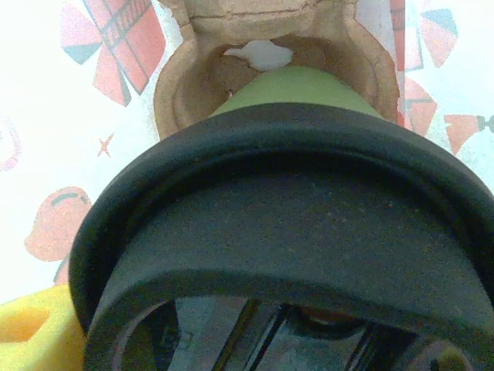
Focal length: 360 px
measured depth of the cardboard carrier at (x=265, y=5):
146 millimetres
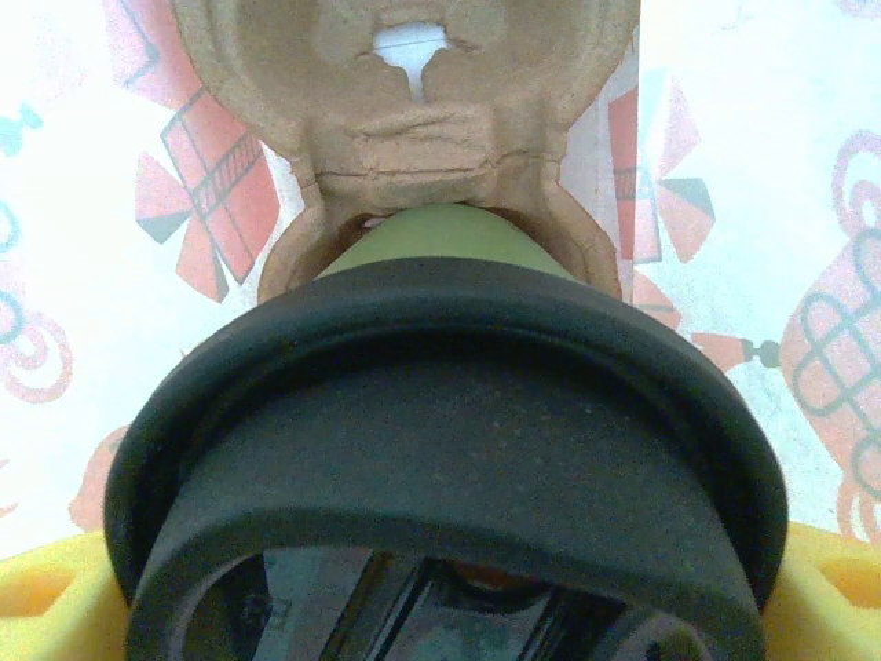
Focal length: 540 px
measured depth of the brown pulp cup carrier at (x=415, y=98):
151 millimetres
